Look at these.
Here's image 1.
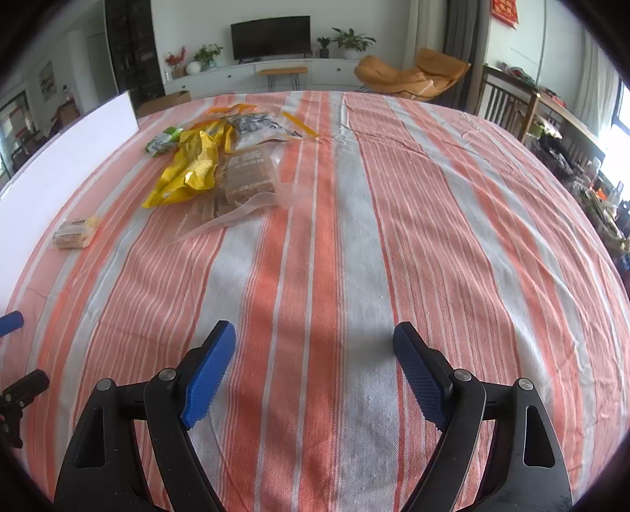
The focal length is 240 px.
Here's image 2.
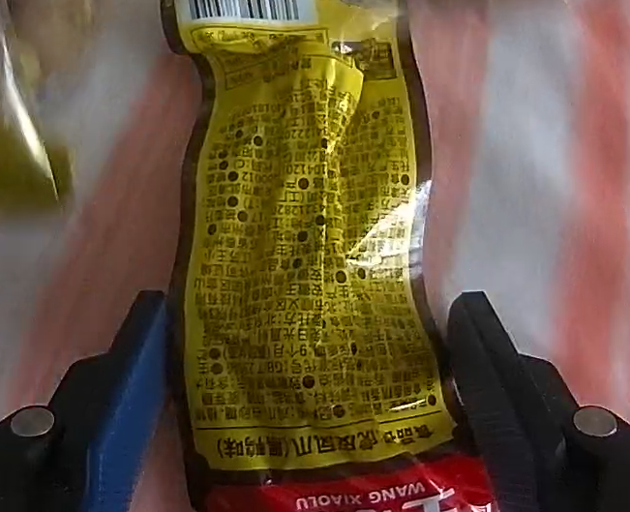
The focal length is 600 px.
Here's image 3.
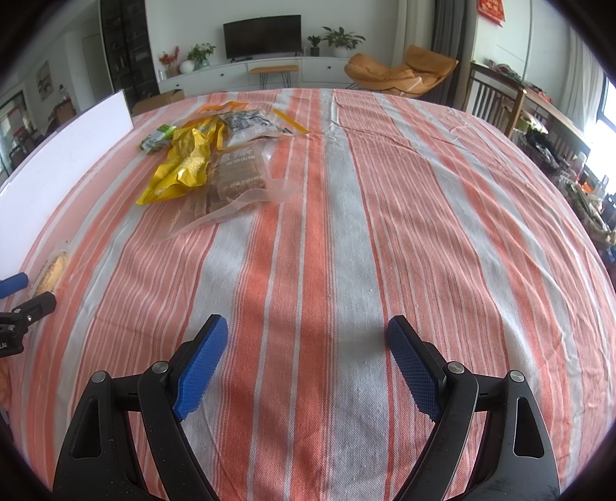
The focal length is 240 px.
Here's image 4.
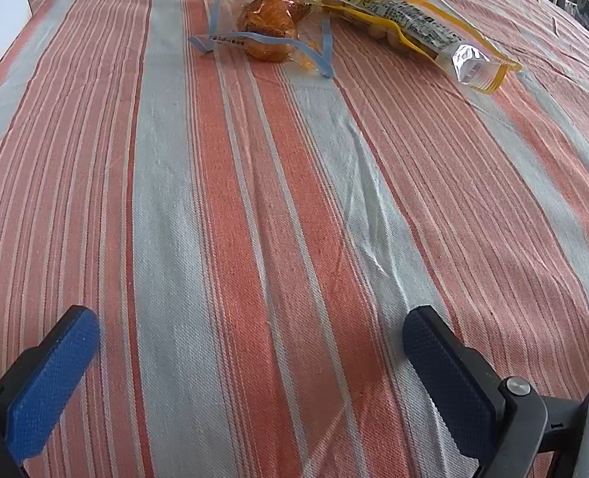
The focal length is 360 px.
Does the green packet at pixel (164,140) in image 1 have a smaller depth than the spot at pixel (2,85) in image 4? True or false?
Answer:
false
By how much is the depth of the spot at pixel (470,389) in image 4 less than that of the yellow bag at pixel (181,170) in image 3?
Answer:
3.6 inches
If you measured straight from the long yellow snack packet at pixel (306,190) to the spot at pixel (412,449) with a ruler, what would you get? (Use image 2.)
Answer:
about 2.0 inches
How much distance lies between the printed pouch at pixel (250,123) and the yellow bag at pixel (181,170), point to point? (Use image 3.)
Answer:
about 3.9 inches
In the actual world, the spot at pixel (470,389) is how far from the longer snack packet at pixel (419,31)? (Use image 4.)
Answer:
about 8.1 inches
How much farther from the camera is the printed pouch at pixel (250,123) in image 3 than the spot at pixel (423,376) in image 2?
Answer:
4.6 inches
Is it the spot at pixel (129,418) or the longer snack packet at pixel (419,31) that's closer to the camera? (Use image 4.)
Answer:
the spot at pixel (129,418)
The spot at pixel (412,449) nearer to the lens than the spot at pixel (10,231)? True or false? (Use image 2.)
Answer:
true
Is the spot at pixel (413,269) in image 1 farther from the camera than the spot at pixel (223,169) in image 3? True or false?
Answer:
false
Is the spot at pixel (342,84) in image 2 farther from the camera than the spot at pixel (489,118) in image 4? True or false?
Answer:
false
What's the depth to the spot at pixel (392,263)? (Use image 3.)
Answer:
about 5.3 inches
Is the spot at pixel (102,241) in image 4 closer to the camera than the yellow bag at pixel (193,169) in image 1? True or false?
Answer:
true
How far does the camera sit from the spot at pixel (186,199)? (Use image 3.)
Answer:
about 7.1 inches
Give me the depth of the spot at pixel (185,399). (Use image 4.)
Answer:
about 3.9 inches
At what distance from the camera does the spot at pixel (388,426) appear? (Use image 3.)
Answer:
about 3.2 inches
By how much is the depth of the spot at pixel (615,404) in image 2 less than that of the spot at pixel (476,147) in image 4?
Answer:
2.2 inches
